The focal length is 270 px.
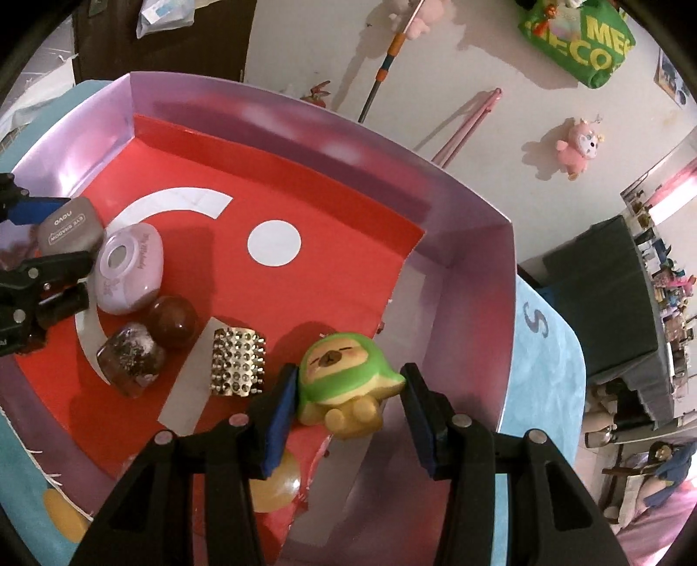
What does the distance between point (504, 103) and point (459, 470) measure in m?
1.113

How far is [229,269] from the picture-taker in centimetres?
14.0

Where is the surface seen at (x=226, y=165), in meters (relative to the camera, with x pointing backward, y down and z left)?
(-0.152, -0.094, 0.084)

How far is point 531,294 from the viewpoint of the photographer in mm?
220

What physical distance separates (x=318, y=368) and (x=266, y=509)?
2.82 inches

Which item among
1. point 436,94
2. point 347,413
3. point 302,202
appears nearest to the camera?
point 347,413

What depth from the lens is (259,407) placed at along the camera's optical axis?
0.277ft

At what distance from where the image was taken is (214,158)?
0.149 metres

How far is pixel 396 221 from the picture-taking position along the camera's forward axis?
15.3cm

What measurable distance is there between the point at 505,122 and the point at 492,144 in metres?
0.119

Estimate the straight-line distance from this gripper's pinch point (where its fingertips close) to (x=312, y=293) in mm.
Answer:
50

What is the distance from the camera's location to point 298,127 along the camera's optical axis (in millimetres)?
128

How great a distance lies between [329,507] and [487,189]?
1.257 m

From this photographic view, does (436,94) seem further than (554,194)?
No

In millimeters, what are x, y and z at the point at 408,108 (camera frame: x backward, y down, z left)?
(-845, -778, -238)

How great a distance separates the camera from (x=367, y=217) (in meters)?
0.157

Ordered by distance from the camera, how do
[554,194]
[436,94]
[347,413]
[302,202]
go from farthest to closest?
[554,194], [436,94], [302,202], [347,413]

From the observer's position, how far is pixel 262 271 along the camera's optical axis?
0.145m

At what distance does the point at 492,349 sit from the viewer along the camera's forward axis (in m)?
0.104

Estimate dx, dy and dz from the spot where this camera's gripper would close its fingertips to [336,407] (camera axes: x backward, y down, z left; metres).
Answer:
(0.036, 0.002, 0.006)

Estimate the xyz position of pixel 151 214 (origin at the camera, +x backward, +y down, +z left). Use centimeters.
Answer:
(-13.5, -5.8, 13.1)

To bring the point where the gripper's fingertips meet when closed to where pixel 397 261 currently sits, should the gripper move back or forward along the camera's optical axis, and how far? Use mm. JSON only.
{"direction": "forward", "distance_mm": 37}

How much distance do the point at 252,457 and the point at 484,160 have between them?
1203 millimetres

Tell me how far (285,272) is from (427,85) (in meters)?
1.042

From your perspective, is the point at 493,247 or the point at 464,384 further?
the point at 493,247

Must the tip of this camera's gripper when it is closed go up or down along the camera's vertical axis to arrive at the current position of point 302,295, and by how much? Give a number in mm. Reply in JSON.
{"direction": "up", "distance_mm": 40}
